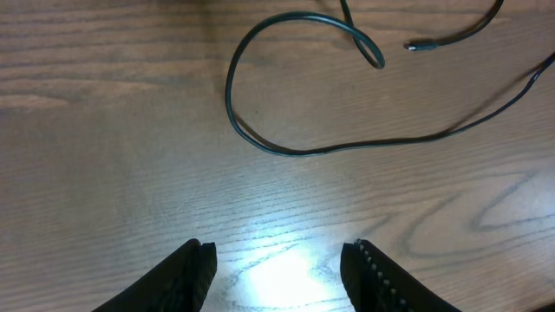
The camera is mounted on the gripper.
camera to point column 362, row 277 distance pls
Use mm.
Looking through the camera, point column 362, row 277 is about 86 mm away.
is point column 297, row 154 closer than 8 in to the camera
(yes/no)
no
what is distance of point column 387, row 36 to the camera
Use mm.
Point column 387, row 36 sits 283 mm from the camera.
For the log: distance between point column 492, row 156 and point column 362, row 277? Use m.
From point column 492, row 156 to point column 362, row 277 it is 0.334 m.
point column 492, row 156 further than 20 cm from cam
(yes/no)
yes
